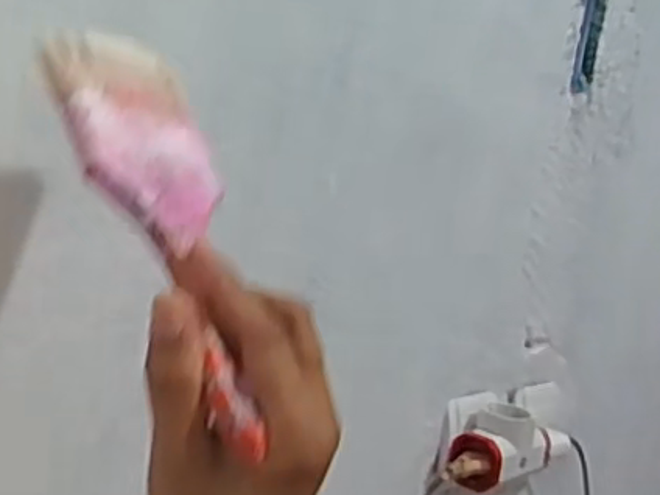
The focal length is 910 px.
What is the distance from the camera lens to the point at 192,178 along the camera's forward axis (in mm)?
399

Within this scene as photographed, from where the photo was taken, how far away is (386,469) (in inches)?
28.50

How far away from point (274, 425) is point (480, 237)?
451mm

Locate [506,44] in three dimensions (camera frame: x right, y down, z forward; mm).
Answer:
(141, -162, 728)

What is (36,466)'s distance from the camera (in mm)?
484

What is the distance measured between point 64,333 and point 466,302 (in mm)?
382

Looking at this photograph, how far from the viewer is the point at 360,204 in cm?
65.3

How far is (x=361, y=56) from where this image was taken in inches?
24.12

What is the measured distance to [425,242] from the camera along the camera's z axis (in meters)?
0.713

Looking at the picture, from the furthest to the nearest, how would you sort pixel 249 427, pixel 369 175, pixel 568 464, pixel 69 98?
pixel 568 464 → pixel 369 175 → pixel 69 98 → pixel 249 427

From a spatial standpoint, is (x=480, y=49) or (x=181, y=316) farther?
(x=480, y=49)

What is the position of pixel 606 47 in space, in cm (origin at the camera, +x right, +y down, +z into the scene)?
(25.7, -18.6, 84.5)

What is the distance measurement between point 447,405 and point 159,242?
1.457ft

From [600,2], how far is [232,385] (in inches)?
24.35

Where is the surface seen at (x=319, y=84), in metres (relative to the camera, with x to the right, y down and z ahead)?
(-0.007, -0.106, 0.595)

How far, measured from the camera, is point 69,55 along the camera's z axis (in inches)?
15.44

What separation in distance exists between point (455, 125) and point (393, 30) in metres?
0.105

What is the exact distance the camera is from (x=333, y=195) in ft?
2.078

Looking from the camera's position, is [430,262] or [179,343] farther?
[430,262]

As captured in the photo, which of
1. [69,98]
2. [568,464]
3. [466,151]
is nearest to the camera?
[69,98]

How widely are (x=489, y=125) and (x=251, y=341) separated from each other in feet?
1.431

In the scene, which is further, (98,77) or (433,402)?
(433,402)

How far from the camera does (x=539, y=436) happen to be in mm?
774
